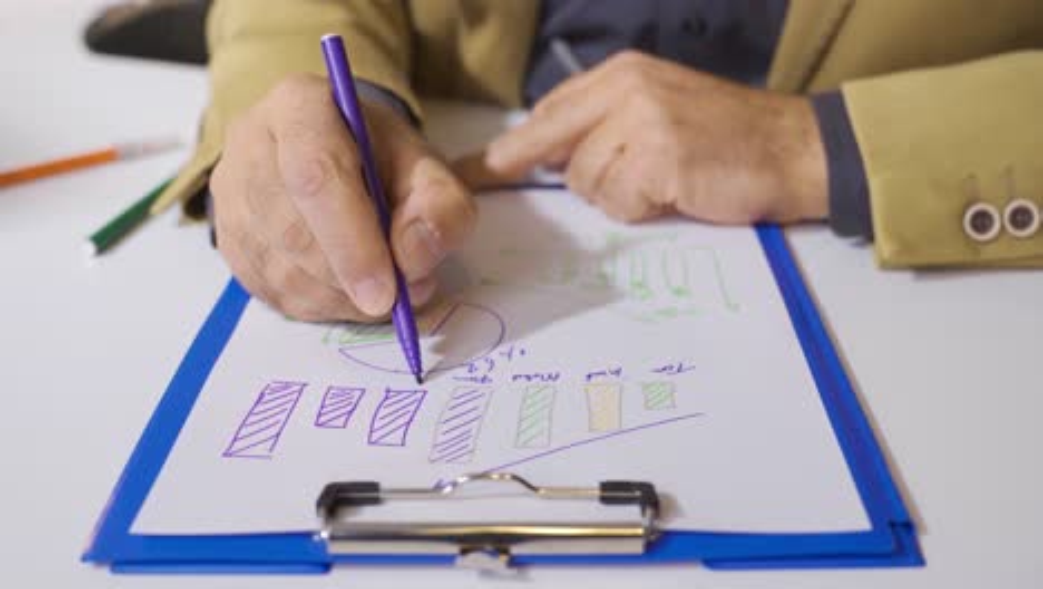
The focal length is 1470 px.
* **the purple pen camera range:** 52.6 cm
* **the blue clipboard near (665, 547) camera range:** 44.0 cm
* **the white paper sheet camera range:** 50.3 cm
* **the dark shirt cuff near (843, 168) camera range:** 58.8 cm
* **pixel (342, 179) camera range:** 51.4 cm
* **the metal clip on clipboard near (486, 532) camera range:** 43.9 cm
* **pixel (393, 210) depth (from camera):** 53.4 cm
